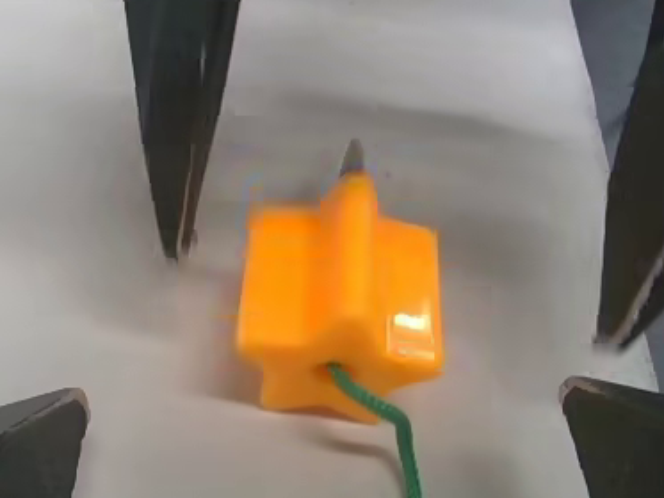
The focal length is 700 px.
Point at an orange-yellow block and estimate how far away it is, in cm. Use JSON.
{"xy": [340, 280], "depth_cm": 10.4}
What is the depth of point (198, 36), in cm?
10.0
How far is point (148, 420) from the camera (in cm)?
11.9
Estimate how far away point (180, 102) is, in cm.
10.2
